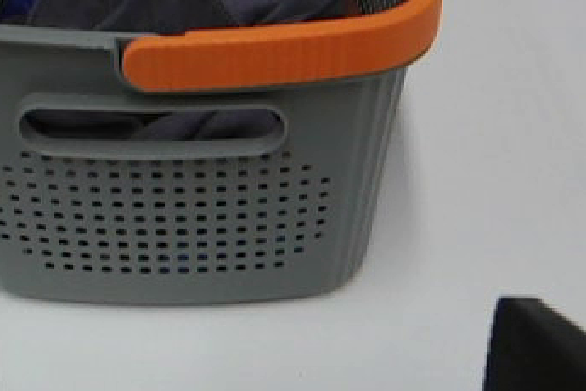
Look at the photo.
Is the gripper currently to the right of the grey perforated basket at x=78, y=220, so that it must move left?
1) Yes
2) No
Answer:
1
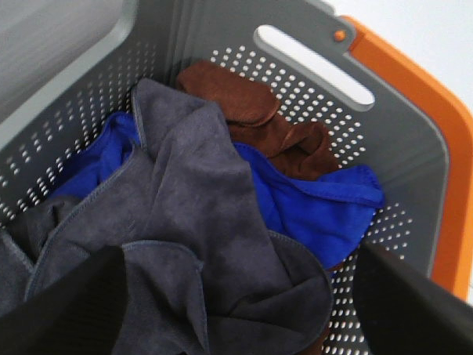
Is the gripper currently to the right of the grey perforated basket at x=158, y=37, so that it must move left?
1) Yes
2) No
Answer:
1
